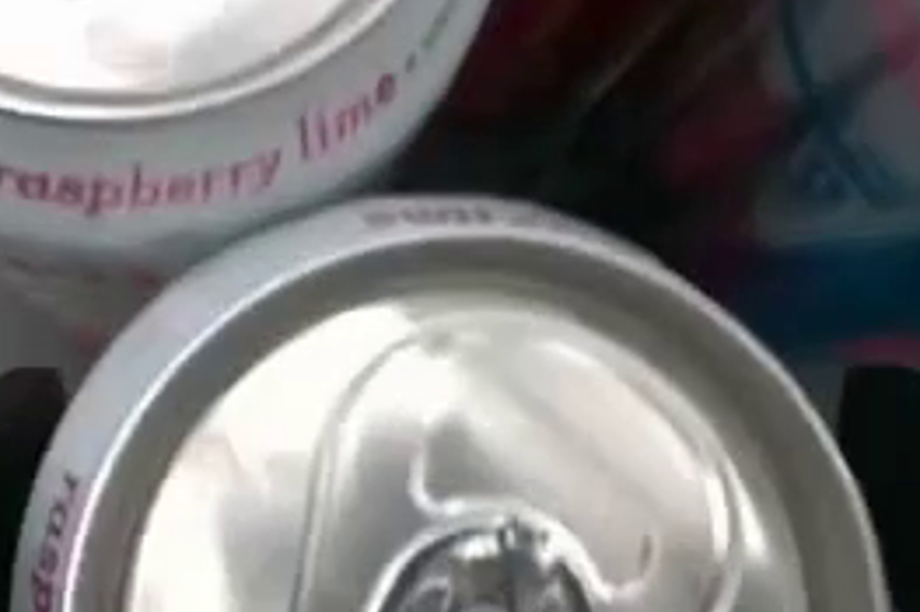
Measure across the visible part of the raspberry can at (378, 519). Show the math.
True size ~ 5.8 cm
Edges: (26, 519), (869, 519)
Size in the image = 869 - 26 = 843 px
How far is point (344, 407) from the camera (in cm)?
7.3
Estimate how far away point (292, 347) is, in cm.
7.6
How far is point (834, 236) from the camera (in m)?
0.107
